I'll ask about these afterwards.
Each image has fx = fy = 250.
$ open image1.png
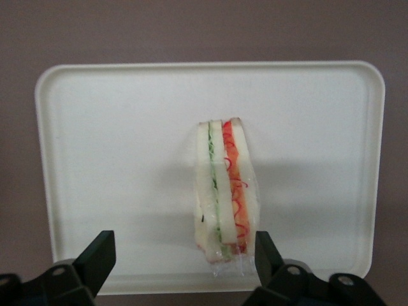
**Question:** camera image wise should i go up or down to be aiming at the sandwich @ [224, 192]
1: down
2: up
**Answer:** 2

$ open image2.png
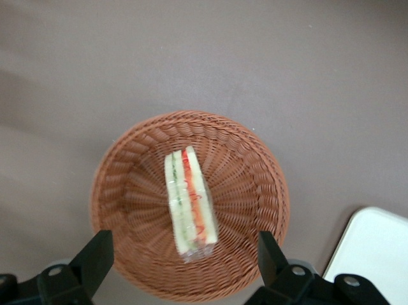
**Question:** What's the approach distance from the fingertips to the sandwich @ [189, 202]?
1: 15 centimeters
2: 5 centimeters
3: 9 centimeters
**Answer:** 1

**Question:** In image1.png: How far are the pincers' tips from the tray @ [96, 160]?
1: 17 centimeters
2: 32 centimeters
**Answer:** 1

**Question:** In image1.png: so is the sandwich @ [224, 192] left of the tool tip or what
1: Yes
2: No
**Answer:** 2

